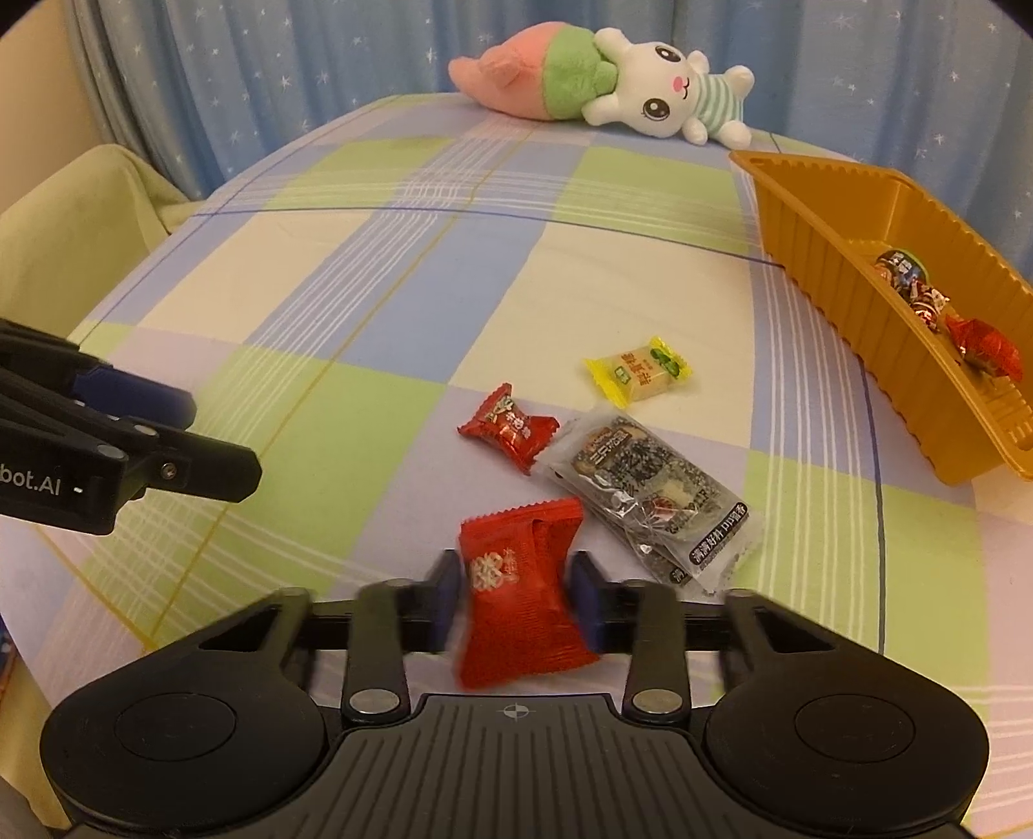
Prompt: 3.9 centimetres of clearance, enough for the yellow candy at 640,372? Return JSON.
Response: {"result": true}

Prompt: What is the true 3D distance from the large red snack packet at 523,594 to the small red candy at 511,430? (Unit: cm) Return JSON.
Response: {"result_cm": 7.7}

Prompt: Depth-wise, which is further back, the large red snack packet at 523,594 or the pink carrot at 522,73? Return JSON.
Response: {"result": "pink carrot"}

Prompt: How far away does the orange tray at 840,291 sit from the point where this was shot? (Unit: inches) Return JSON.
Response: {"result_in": 8.6}

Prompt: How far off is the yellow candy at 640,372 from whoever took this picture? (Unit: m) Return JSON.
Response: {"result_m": 0.217}

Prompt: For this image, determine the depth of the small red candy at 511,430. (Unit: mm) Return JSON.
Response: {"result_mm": 200}

